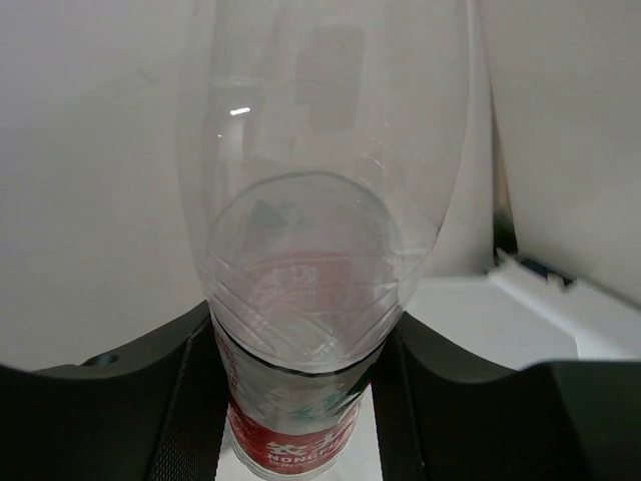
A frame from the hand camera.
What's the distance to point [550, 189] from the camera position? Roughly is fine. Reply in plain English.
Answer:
Roughly 61 centimeters from the viewpoint.
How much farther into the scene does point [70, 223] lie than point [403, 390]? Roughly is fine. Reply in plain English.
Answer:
Just about 37 centimeters.
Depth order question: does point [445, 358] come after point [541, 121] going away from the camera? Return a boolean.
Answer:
false
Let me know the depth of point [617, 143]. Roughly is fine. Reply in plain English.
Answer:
Looks like 47 centimeters.
